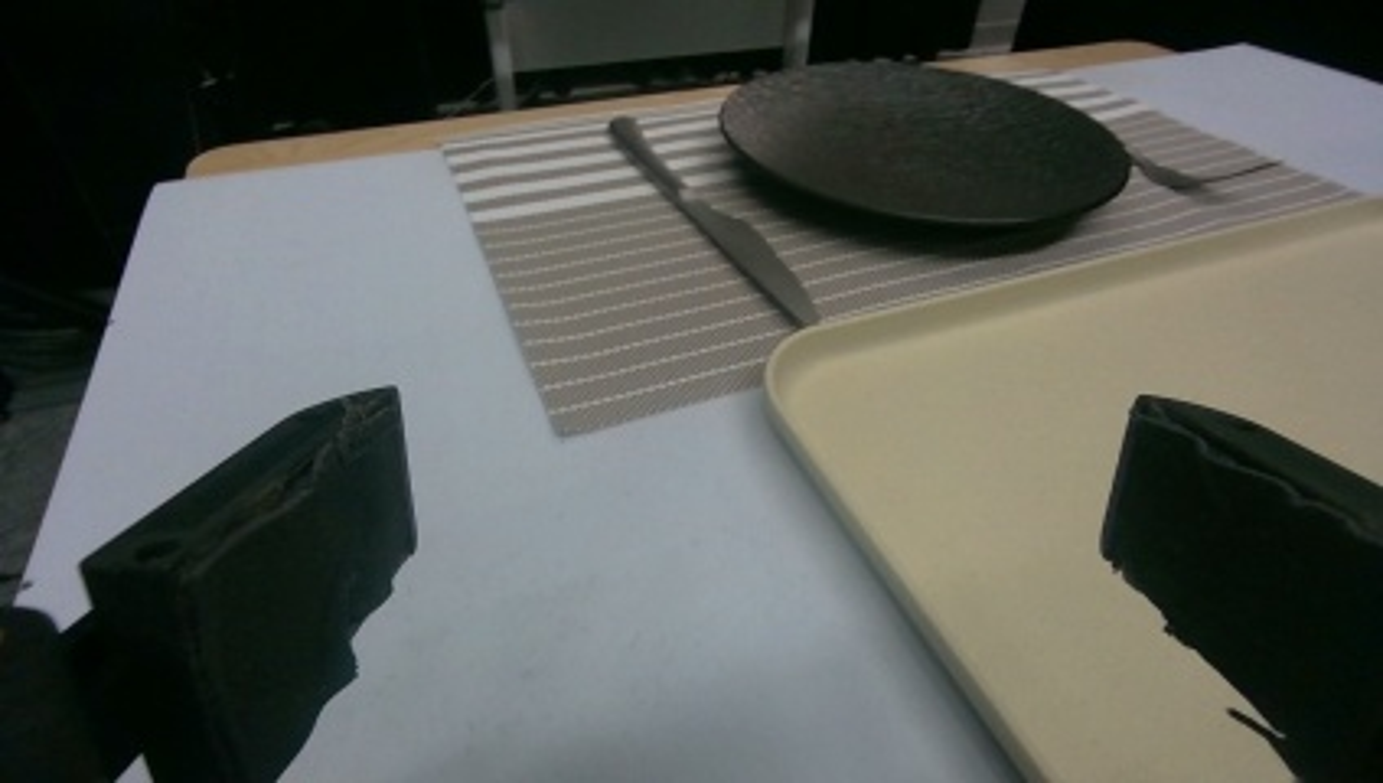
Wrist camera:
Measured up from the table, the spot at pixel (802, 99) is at 17mm.
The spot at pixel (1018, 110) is 18mm above the table.
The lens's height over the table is 164mm.
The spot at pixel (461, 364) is 0mm above the table.
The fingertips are 83mm off the table.
